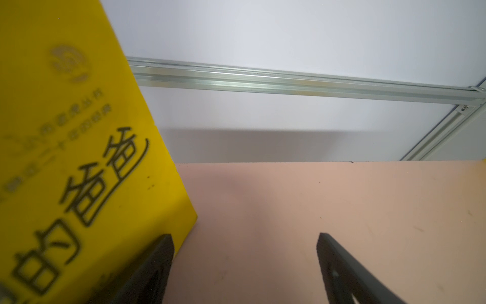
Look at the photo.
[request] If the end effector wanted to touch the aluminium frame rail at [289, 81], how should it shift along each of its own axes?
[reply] right 0.083 m, then up 0.047 m, then forward 0.263 m
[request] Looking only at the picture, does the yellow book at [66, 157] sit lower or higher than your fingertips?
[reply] higher
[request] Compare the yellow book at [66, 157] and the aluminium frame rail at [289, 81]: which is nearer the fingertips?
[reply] the yellow book
